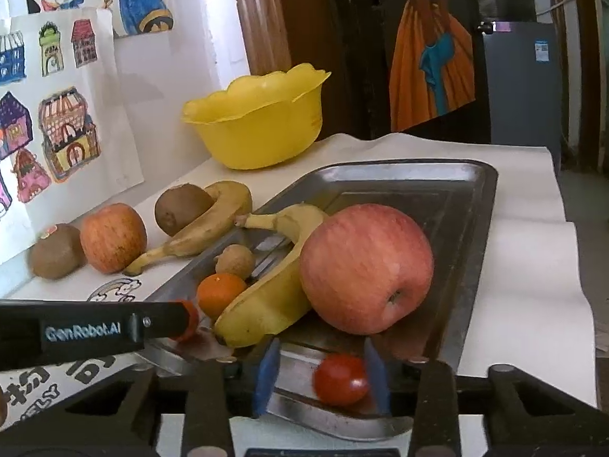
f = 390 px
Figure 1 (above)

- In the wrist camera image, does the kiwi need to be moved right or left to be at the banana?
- Right.
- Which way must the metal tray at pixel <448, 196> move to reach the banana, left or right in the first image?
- Left.
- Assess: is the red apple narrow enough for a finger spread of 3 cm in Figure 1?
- No.
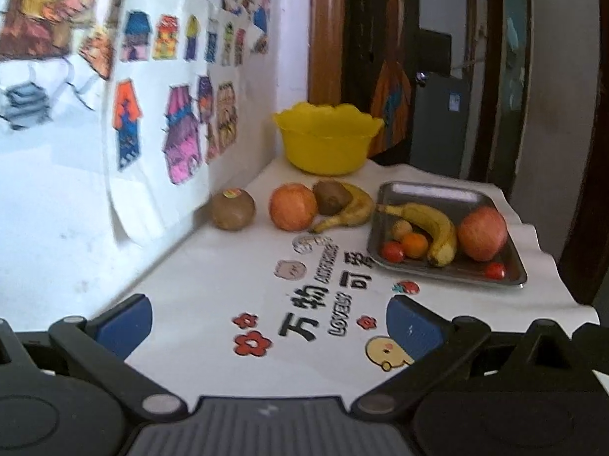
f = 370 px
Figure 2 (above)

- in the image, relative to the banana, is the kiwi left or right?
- Left.
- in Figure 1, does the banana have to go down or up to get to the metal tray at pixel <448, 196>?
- Up.
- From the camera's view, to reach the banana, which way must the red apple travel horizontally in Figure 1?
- Left.
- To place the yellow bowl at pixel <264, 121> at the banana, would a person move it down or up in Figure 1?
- Down.
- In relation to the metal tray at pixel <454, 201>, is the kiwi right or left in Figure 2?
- Left.
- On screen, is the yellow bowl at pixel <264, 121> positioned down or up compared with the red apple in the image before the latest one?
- Up.
